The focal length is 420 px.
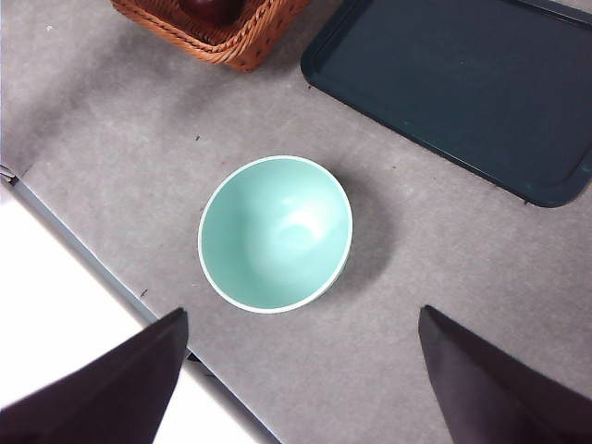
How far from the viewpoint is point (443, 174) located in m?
0.340

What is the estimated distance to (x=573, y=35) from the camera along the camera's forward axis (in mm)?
343

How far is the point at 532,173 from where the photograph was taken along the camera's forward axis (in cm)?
31.8

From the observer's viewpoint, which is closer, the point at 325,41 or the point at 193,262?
the point at 193,262

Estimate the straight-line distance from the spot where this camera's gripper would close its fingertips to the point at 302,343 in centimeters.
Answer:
21.6

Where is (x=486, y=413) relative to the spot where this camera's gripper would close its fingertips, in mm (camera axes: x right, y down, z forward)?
(37, 10, -37)

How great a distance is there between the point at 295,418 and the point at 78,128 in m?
0.383

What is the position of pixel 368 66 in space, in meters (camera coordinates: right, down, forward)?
(0.060, -0.143, 0.388)

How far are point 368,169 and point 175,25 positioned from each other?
0.271 m

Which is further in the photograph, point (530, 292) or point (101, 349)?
point (101, 349)

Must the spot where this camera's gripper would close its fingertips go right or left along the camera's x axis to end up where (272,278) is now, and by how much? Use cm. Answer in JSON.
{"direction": "left", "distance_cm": 2.6}

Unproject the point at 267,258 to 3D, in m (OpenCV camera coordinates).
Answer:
(-0.030, 0.032, 0.352)

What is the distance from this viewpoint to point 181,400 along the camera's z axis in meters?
0.337

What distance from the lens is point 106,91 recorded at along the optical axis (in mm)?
473

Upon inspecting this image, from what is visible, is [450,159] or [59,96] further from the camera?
[59,96]

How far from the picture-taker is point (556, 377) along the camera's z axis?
0.908 ft

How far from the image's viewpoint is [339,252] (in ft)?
1.028

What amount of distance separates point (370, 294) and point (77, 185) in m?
0.326

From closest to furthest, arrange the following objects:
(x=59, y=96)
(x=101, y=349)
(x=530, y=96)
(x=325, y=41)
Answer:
(x=530, y=96)
(x=101, y=349)
(x=325, y=41)
(x=59, y=96)

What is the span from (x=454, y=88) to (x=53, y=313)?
419 millimetres

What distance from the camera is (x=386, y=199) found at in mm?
347

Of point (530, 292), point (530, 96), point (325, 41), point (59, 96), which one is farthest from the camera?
point (59, 96)

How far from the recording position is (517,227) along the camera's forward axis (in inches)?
12.31

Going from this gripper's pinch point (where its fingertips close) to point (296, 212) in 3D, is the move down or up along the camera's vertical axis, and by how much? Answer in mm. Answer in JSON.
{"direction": "up", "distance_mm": 37}

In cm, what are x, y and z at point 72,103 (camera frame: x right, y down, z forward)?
(-26.5, -13.5, 48.2)

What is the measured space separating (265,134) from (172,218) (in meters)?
0.119

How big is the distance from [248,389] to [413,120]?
0.853 feet
